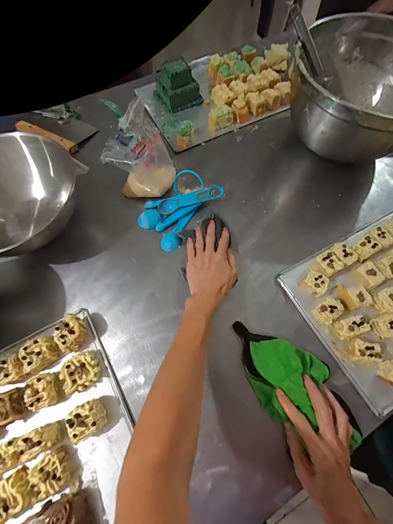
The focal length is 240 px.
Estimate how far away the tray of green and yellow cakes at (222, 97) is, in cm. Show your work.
Edges: (148, 113), (290, 55)
Physical size ≈ 38.7 cm
Apparent size = √((290 − 148)² + (113 − 55)²) = 153 px
Depth = focal length × physical size ÷ apparent size = 240 × 38.7 ÷ 153 = 60.7 cm
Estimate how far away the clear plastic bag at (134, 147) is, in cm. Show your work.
Edges: (118, 119), (161, 196)
Physical size ≈ 16.8 cm
Apparent size = √((161 − 118)² + (196 − 119)²) = 88 px
Depth = focal length × physical size ÷ apparent size = 240 × 16.8 ÷ 88 = 45.8 cm
